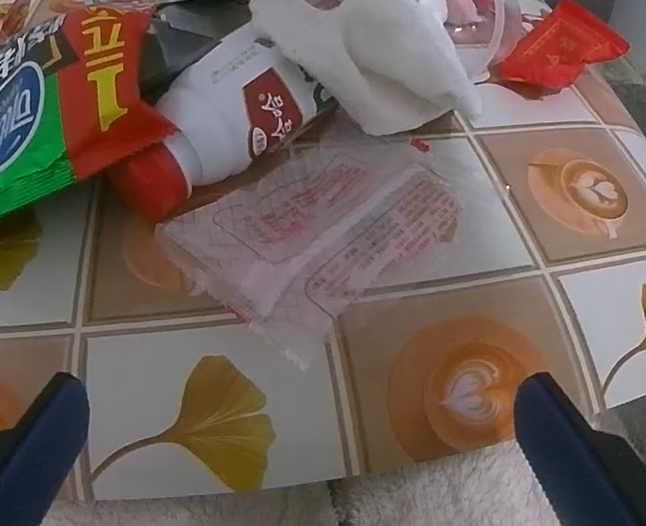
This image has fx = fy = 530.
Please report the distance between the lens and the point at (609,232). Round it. About 24 centimetres.
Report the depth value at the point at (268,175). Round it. Roughly 25 centimetres from the viewpoint.
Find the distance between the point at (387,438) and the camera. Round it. Looks like 18 centimetres.
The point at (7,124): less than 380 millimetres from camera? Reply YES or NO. YES
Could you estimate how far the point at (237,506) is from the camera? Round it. About 19 centimetres.
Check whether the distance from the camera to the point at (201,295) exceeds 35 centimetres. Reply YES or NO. NO
